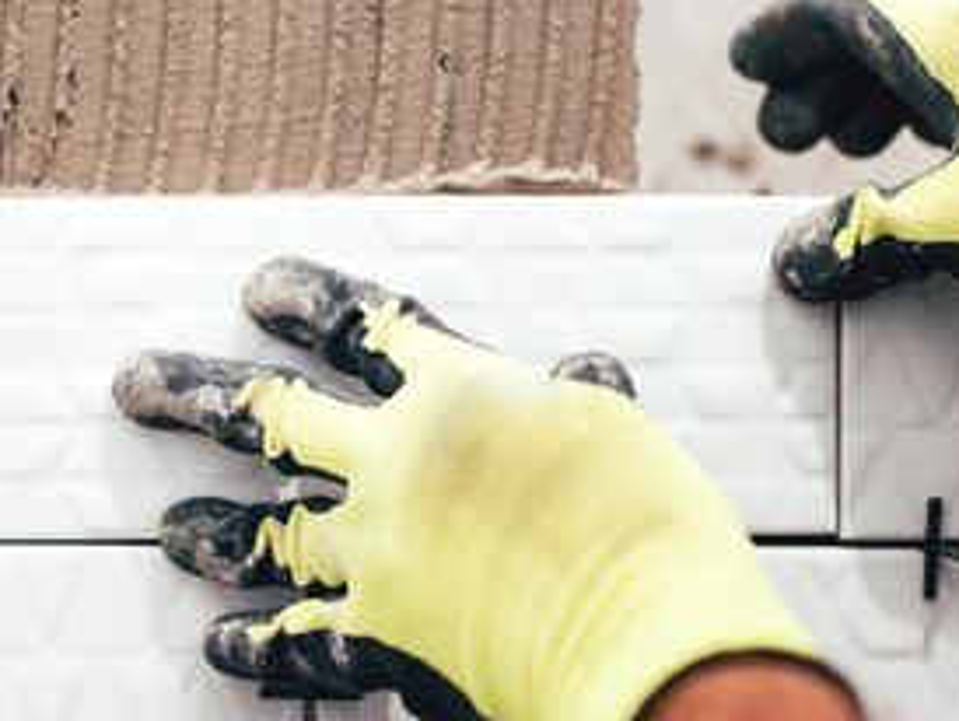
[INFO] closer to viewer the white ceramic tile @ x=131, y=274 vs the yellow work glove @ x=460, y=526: The yellow work glove.
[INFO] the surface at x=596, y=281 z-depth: 51.6 centimeters.
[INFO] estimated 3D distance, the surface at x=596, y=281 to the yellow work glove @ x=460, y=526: 12.8 centimeters.
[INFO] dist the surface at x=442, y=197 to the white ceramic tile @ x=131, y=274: 10.0 centimeters.
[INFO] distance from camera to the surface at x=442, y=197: 51.6 centimeters.
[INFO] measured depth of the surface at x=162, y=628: 52.0 centimeters.
